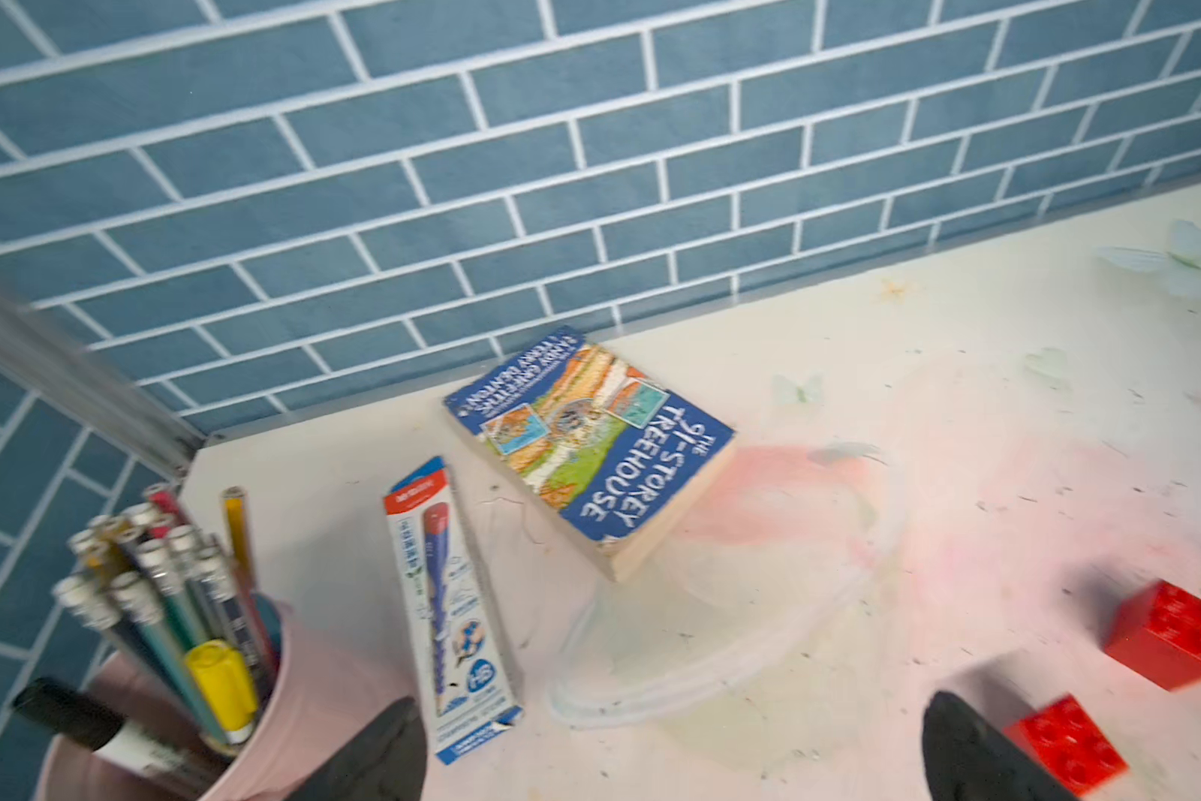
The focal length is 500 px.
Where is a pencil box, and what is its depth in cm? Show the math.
Pixel: (453, 618)
Opposite edges: (422, 465), (479, 746)
Size in the image = √((479 − 422)² + (746 − 465)²) = 287 px
Real size ≈ 19.8 cm
Depth = focal length × real size ÷ size in the image = 500 × 19.8 ÷ 287 = 34.5 cm
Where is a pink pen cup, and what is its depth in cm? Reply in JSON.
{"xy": [126, 781], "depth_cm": 22.0}
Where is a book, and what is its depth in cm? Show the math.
Pixel: (594, 439)
Opposite edges: (532, 493), (641, 371)
Size in the image = √((641 − 532)² + (493 − 371)²) = 164 px
Real size ≈ 12.4 cm
Depth = focal length × real size ÷ size in the image = 500 × 12.4 ÷ 164 = 37.8 cm
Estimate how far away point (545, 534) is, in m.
0.364
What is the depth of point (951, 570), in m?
0.317
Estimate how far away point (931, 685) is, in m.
0.282
